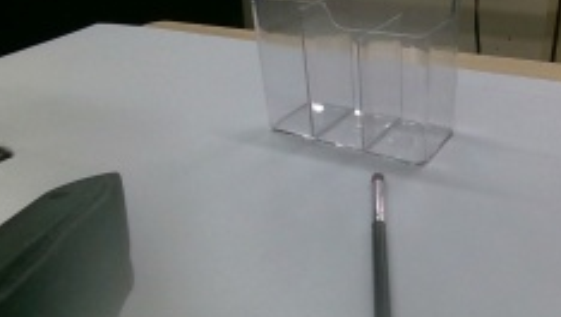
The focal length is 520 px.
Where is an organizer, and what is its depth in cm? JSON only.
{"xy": [356, 34], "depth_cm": 31.0}
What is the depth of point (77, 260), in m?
0.072
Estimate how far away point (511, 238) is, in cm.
26.4
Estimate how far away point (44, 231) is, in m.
0.068
